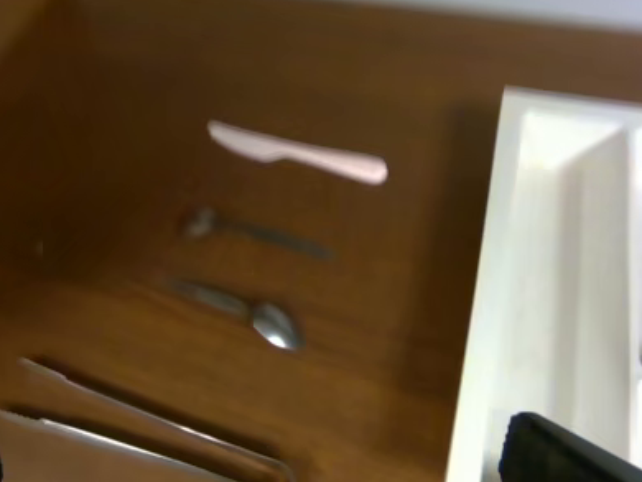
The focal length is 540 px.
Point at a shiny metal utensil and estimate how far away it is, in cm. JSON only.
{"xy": [270, 319], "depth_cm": 40.3}
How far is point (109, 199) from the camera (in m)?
0.492
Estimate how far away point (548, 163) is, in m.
0.443
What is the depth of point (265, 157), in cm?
49.1
